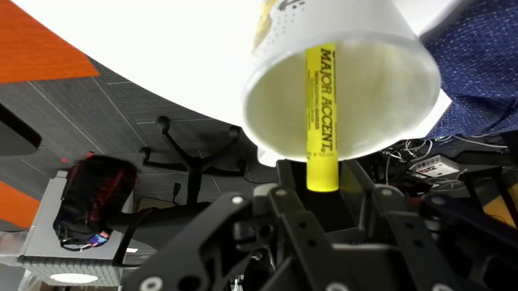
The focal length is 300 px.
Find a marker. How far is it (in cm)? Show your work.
Position in the image: (321, 117)
Edge pixels: (306, 118), (336, 117)
Apparent span = sqrt((336 - 306)^2 + (118 - 117)^2) = 30 px
Real span ≈ 1.6 cm
Distance = focal length * real span / apparent span = 300 * 1.6 / 30 = 16.0 cm
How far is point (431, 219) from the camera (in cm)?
11.5
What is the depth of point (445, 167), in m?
1.90
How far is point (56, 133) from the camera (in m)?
1.62
